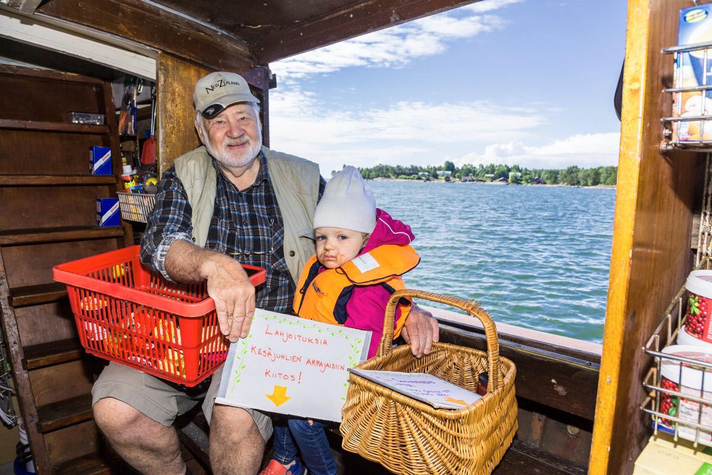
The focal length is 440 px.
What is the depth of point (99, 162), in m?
2.770
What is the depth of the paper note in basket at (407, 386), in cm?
116.2
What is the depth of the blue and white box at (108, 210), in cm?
276.8
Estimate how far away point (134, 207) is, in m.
2.516
